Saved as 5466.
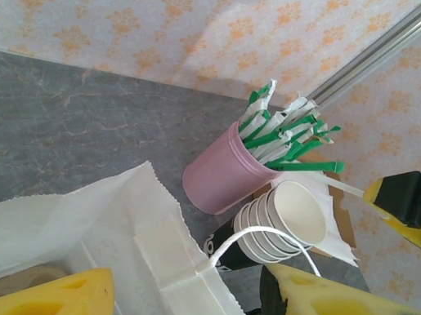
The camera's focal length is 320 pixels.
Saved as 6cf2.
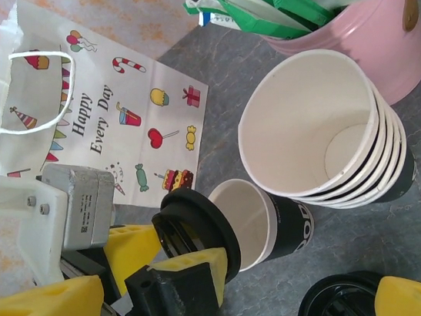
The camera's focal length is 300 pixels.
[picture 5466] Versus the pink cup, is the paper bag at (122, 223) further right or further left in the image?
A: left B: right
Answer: A
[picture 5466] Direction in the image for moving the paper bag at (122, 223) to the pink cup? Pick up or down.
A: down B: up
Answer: B
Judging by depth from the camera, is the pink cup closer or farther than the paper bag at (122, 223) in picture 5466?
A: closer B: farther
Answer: B
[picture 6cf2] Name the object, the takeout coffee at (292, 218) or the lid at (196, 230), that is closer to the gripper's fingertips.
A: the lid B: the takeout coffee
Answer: A
